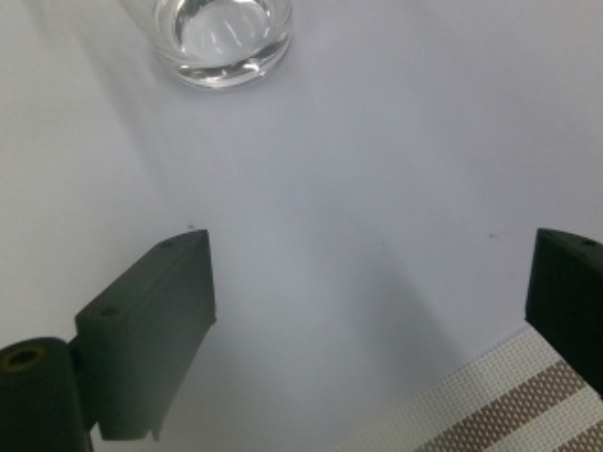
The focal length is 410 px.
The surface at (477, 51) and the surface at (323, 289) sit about 13 cm from each other.
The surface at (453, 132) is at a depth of 17 cm.
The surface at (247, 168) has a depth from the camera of 17 cm.
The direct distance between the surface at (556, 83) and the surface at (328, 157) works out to 11 cm.
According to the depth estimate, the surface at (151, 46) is 20 cm from the camera.
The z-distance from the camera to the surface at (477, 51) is 18 cm.
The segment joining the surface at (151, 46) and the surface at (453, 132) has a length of 15 cm.
